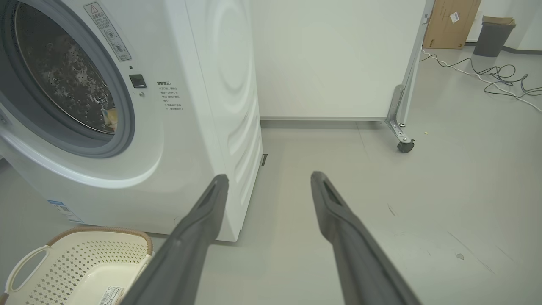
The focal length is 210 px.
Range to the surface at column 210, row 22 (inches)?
about 13.9 inches
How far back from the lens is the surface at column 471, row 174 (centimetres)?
about 76.4 centimetres
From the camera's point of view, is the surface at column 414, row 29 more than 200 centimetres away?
no
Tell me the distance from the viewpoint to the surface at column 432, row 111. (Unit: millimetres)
about 1166 millimetres
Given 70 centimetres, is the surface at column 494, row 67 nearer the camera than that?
no
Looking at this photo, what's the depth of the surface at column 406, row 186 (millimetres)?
about 741 millimetres
